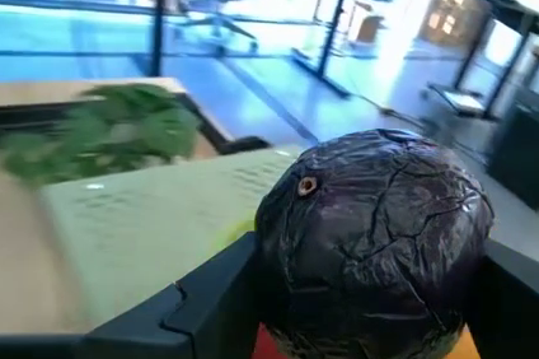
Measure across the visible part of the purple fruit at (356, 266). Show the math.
True size ≈ 4.6 cm
Edge pixels: (261, 268), (478, 265)
Size in pixels = √((478 − 261)² + (268 − 265)²) = 217 px
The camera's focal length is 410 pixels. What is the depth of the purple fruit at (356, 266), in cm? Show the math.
Depth = focal length × true size / size in pixels = 410 × 4.6 / 217 = 8.7 cm
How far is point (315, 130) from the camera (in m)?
2.784
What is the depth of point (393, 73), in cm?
423.8
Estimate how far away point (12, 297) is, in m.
0.371
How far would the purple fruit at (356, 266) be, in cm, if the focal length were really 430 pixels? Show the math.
Depth = focal length × true size / size in pixels = 430 × 4.6 / 217 = 9.1 cm
